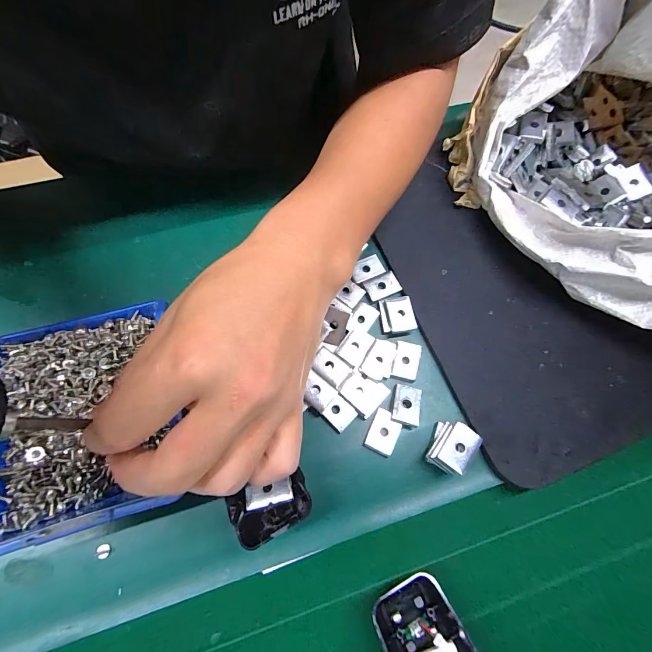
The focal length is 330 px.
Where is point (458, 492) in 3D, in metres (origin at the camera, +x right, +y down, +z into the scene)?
(0.089, 0.112, 0.223)

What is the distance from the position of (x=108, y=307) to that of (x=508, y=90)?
1.172 feet

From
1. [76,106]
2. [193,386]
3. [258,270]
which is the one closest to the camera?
[193,386]

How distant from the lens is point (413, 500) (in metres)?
0.222

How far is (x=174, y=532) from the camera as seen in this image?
0.706 ft

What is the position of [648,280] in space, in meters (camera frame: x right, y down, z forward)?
(0.221, -0.031, 0.227)

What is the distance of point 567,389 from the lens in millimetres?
248

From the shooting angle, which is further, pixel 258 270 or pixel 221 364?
pixel 258 270

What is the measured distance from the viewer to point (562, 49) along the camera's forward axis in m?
0.243

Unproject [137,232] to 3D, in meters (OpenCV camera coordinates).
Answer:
(-0.162, -0.080, 0.283)

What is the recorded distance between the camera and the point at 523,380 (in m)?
0.250

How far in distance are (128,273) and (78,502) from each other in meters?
0.170

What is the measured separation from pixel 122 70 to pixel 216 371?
172 millimetres

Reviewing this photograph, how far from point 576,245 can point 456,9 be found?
17.8 centimetres

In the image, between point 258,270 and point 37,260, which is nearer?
point 258,270

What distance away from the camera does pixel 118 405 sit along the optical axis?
12.2 centimetres

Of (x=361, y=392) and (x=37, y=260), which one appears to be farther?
(x=37, y=260)

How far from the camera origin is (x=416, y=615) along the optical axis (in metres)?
0.199

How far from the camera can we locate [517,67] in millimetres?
253

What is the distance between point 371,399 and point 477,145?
9.63 inches

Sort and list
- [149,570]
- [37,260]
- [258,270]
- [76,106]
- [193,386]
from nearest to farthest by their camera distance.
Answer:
[193,386] → [258,270] → [76,106] → [149,570] → [37,260]

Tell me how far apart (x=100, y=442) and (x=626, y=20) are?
1.325ft

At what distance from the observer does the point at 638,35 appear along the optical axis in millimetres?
229
